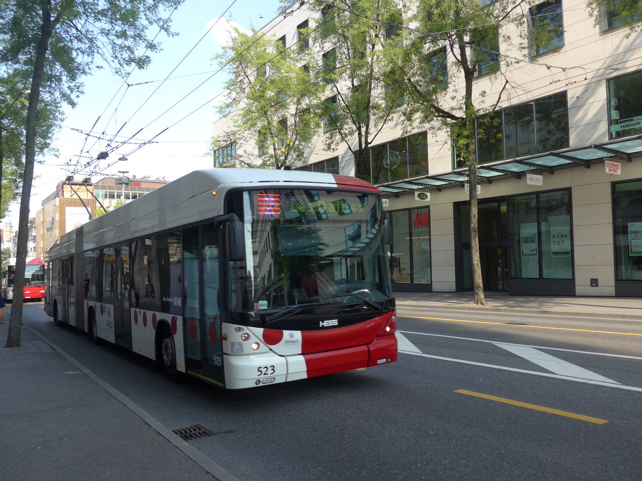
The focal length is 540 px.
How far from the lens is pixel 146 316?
28.7 ft

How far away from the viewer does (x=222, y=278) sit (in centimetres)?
600

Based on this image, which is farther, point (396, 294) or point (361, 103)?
point (396, 294)

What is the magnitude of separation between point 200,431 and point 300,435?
3.52 feet

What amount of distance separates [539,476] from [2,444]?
4.61 meters

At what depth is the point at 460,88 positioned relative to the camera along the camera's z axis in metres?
24.1

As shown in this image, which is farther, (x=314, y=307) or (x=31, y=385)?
(x=31, y=385)

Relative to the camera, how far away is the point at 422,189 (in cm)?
2652

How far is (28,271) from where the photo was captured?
38656mm

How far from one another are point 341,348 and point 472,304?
13171 mm

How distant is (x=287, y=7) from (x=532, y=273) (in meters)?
14.8

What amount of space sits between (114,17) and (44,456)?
1031 centimetres

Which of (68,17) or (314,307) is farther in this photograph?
(68,17)

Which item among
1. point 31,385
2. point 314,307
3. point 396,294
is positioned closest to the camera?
point 314,307

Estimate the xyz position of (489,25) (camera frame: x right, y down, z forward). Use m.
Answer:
(5.40, -6.91, 17.38)

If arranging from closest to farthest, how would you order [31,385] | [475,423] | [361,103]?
[475,423] < [31,385] < [361,103]

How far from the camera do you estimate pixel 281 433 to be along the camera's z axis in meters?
5.23

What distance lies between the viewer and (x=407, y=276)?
92.5ft

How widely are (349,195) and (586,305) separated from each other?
12.9 m

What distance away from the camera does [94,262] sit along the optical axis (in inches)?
481

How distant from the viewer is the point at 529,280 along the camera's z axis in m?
21.5

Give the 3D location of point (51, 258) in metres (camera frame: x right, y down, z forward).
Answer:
(-8.94, 0.61, 17.95)

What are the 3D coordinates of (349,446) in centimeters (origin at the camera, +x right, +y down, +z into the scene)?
(25, 180, 472)
